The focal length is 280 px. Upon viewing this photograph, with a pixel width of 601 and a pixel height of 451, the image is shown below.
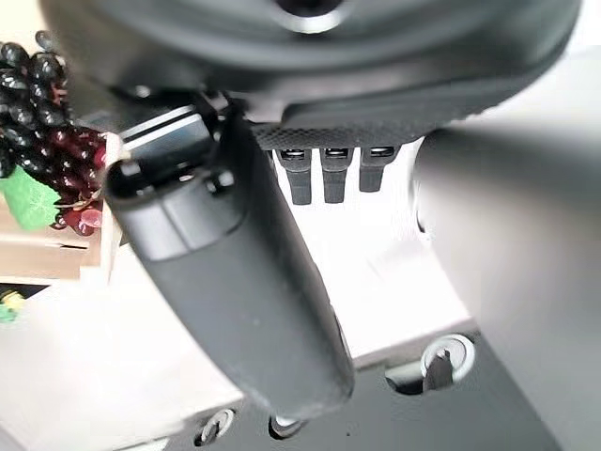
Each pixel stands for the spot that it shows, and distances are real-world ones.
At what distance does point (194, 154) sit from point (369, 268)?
2.207ft

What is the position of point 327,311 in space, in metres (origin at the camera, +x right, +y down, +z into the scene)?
(0.009, 0.026, 0.092)

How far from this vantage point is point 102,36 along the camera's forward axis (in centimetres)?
4.6

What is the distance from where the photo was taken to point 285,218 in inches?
2.83

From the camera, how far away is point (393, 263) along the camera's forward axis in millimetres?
673

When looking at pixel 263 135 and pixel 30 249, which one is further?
pixel 30 249

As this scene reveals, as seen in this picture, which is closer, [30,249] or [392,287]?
[30,249]

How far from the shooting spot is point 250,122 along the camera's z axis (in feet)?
0.233

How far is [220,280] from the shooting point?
6.3 centimetres

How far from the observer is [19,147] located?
0.295 metres

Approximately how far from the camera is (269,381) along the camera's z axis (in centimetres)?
8.7

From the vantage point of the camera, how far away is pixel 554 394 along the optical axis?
0.176 meters

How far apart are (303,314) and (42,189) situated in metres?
0.377

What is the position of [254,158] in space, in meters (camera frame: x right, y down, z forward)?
(-0.010, -0.017, 0.065)

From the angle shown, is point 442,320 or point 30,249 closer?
point 30,249

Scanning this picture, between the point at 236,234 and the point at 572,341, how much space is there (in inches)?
8.38

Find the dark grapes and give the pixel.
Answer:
(33, 94)

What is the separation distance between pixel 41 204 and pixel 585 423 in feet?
1.664
